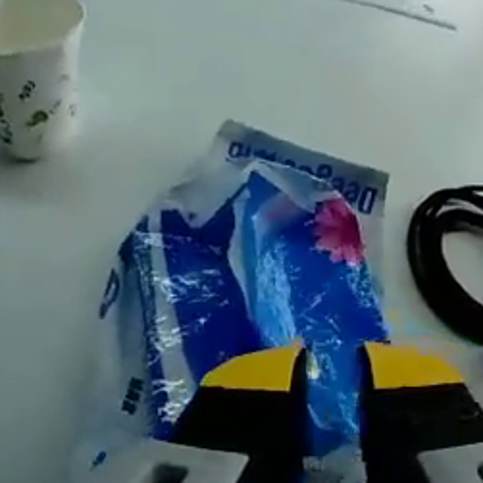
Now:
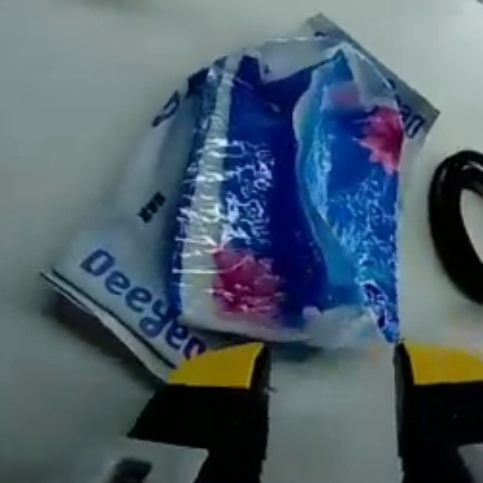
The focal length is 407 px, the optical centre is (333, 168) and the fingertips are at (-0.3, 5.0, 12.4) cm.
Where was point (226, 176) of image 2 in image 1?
[185, 336]
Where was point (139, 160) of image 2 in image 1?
[101, 357]
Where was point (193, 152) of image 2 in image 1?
[148, 324]
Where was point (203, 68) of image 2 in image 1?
[128, 235]
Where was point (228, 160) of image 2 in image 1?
[183, 320]
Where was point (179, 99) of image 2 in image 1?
[118, 277]
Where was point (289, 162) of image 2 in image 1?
[242, 307]
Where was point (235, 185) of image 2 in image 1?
[198, 341]
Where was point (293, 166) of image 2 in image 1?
[246, 311]
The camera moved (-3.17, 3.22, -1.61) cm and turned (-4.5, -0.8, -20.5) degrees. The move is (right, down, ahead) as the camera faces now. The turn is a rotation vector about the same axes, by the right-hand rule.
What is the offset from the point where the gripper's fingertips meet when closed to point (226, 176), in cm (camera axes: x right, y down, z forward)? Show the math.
In image 1: (185, 336)
Lens distortion: too large to triangulate
Estimated depth ~ 16.3 cm
Right of the camera = (x - centre x) * depth / focal length = (226 - 333) * 16.3 / 407 = -4.3 cm
Down from the camera = (y - centre y) * depth / focal length = (176 - 168) * 16.3 / 407 = 0.3 cm
From the fingertips = (right, down, depth) - fingertips = (-4.3, 0.3, 16.3) - (-0.3, 5.0, 12.4) = (-4.0, -4.7, 3.9) cm
Would the fingertips close on that exact spot? no
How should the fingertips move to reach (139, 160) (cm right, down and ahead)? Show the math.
In image 1: (101, 357)
Lens distortion: too large to triangulate
Estimated depth ~ 16.0 cm
Right of the camera ~ -8.3 cm
Down from the camera ~ -0.3 cm
From the fingertips = (right, down, depth) - fingertips = (-8.3, -0.3, 16.0) - (-0.3, 5.0, 12.4) = (-8.0, -5.3, 3.6) cm
Would the fingertips close on that exact spot? no
